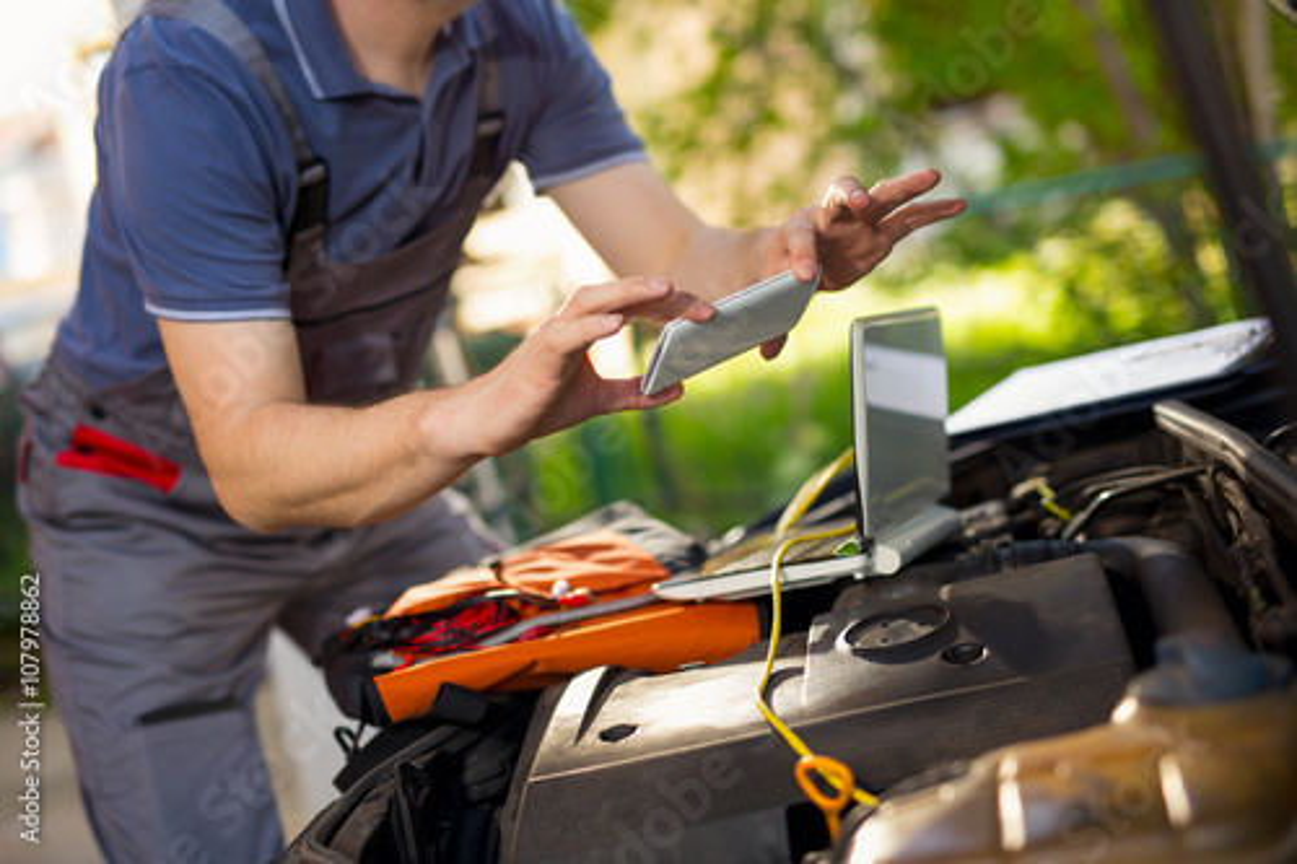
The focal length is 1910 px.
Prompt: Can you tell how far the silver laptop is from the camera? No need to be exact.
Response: 1.3 meters

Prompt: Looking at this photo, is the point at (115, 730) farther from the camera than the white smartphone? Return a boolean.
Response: True

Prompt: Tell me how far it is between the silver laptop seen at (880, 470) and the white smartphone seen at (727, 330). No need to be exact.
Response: 0.2 meters

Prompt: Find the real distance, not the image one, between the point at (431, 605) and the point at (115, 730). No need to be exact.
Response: 0.4 meters

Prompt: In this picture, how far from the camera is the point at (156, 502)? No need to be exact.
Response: 1.7 meters

